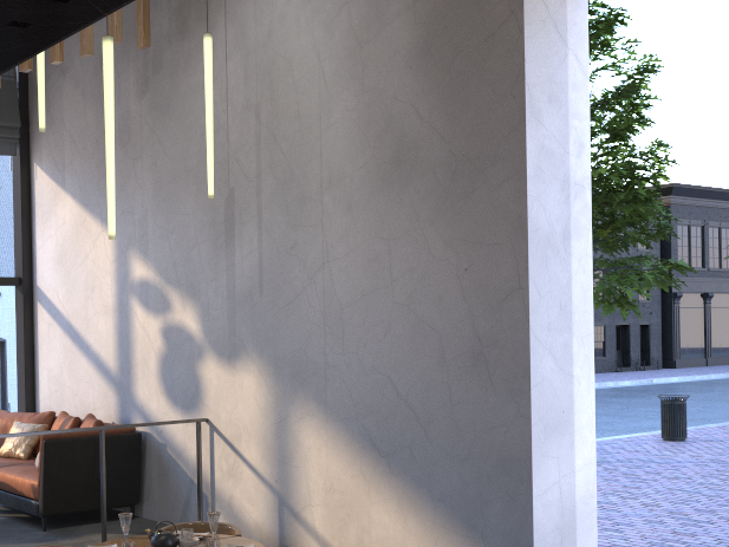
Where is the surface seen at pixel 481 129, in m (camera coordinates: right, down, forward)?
(0.60, -0.74, 5.49)

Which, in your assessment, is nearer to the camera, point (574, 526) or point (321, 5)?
point (574, 526)

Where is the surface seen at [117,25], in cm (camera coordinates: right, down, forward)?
(-179, -179, 759)

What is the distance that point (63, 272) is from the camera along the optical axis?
30.8 ft

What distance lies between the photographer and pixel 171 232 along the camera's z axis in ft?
25.9

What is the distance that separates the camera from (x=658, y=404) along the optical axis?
2799 centimetres

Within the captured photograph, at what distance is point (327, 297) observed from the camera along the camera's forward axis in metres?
6.43

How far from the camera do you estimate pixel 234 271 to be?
23.7 ft

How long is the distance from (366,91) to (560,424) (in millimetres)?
2236

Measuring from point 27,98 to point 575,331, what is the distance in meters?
6.58

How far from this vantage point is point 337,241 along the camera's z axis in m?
6.37

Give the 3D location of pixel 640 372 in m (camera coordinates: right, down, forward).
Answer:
(11.11, 4.03, 42.96)

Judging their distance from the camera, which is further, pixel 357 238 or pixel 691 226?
pixel 691 226

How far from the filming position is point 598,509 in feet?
38.4

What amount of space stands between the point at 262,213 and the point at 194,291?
102 centimetres

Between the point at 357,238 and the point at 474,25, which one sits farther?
the point at 357,238

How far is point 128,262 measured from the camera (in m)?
8.42

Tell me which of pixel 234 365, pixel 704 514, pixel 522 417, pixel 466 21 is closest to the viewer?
pixel 522 417

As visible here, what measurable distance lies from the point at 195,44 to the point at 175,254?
5.06ft

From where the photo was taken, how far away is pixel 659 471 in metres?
14.6

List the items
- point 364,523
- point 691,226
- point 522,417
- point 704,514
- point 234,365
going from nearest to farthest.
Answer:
point 522,417, point 364,523, point 234,365, point 704,514, point 691,226

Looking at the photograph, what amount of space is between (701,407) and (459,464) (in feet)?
75.6

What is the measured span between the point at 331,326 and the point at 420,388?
849 mm
